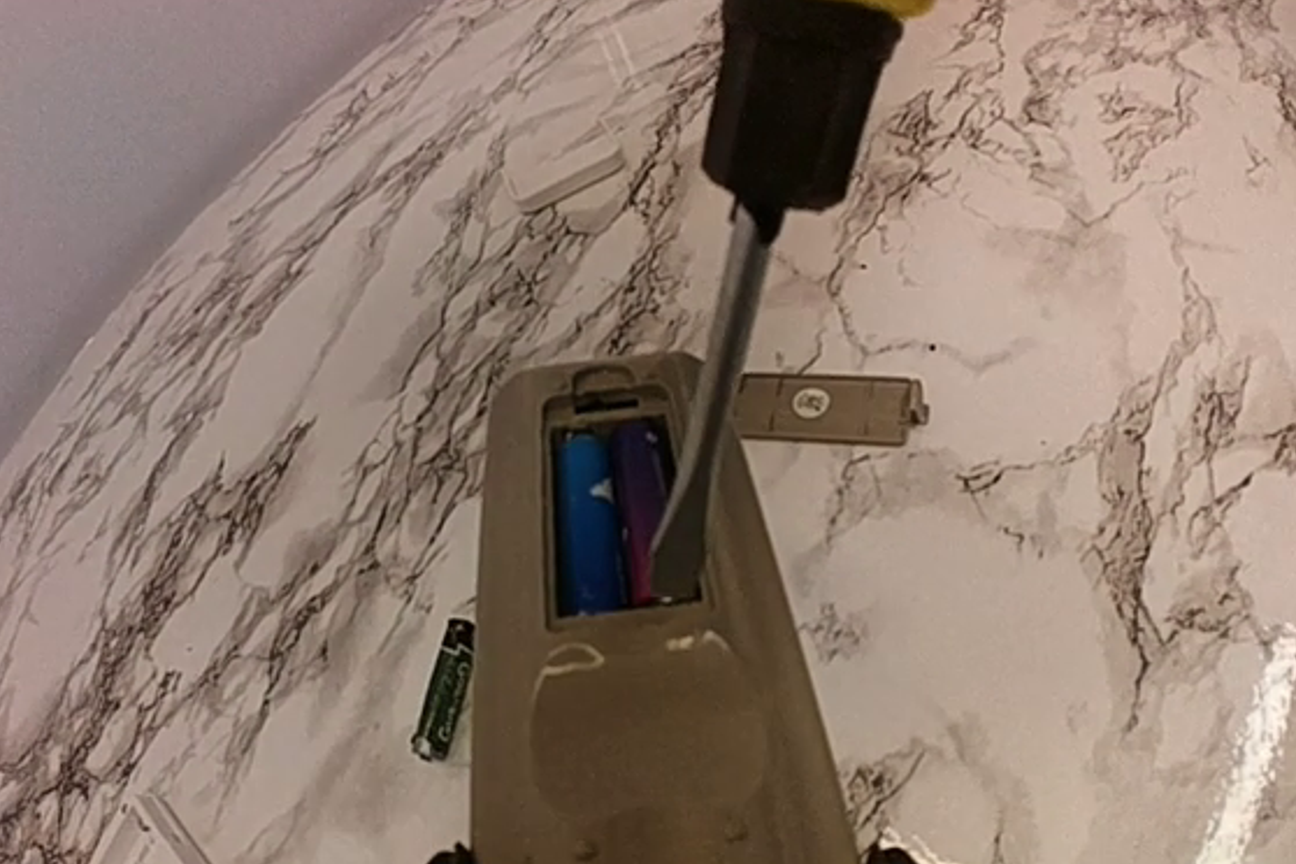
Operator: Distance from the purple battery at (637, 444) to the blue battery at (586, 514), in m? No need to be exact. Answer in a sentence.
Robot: Measured in 3D, the distance from the blue battery at (586, 514) to the purple battery at (637, 444) is 0.02 metres.
